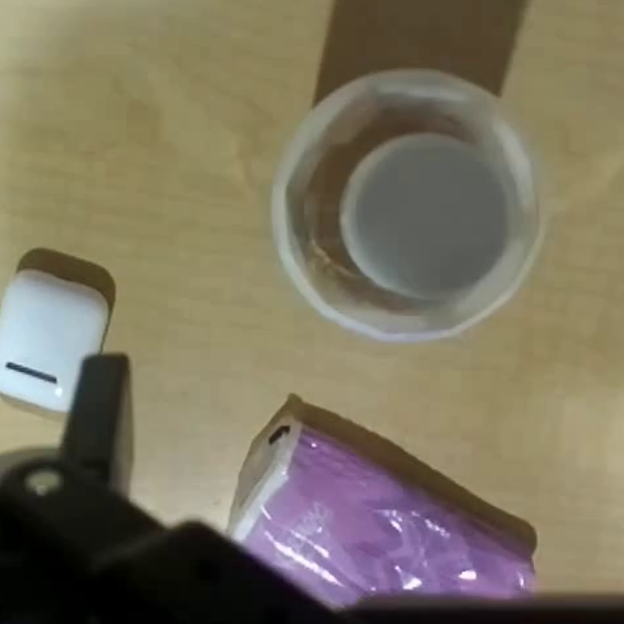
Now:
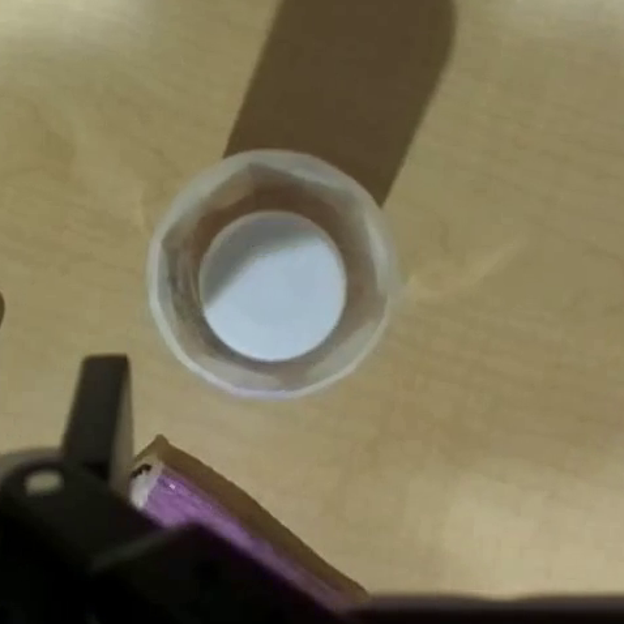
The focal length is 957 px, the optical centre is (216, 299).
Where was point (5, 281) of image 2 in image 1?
[112, 259]
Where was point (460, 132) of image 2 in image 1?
[566, 25]
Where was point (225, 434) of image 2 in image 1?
[358, 381]
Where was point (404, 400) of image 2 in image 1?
[543, 319]
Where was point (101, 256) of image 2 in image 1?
[203, 218]
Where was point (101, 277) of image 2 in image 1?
[207, 239]
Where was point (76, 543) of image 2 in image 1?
on the gripper
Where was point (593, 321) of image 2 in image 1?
out of view
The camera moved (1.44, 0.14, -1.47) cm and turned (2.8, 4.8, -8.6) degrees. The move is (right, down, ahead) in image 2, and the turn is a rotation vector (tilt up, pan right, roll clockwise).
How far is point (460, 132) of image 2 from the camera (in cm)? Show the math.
Match in image 1: (566, 25)
Lens distortion: small
Corrected for the turn = (566, 25) rotated by (-2.8, -4.8, 8.6) degrees = (506, 129)
Shift in x = 506 - 460 = 46 px
Pixels from centre = 506 - 216 = 290 px
Depth = (focal length * move right - pixels from centre * move ahead) / shift = (957 * 1.44 - 290 * (-1.47)) / 46 = (1378.08 - (-426.3)) / 46 = 1804.38 / 46 = 39.2 cm
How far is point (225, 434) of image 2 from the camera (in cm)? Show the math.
Match in image 1: (358, 381)
Lens distortion: small
Corrected for the turn = (358, 381) rotated by (-2.8, -4.8, 8.6) degrees = (260, 442)
Shift in x = 260 - 225 = 35 px
Pixels from centre = 260 - 216 = 44 px
Depth = (focal length * move right - pixels from centre * move ahead) / shift = (957 * 1.44 - 44 * (-1.47)) / 35 = (1378.08 - (-64.68)) / 35 = 1442.76 / 35 = 41.2 cm
